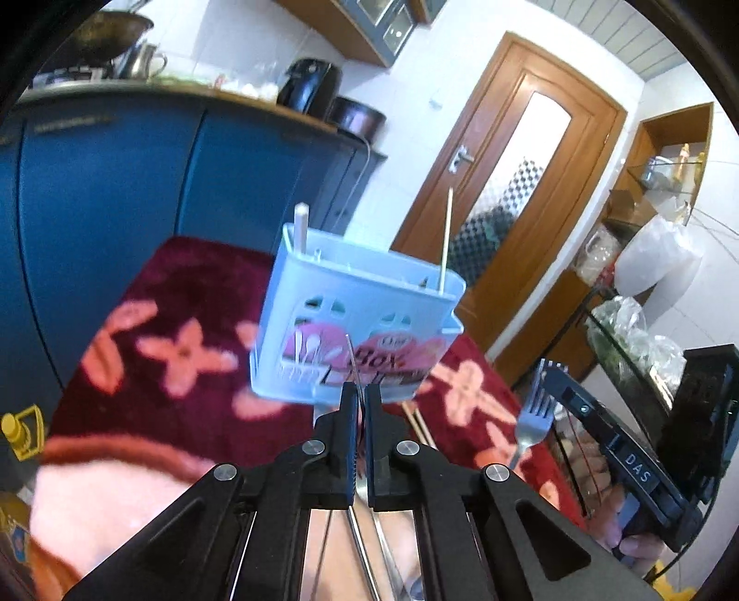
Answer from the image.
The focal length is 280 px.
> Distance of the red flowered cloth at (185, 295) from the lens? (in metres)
Estimated at 0.294 meters.
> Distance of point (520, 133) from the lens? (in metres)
Estimated at 1.157 meters.
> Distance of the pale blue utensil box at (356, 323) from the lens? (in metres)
Estimated at 0.217 meters.
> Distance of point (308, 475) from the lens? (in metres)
Estimated at 0.070 meters.
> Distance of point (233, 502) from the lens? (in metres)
Estimated at 0.055 meters.
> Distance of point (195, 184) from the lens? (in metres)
Estimated at 0.507 meters.
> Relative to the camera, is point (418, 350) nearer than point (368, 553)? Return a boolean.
false
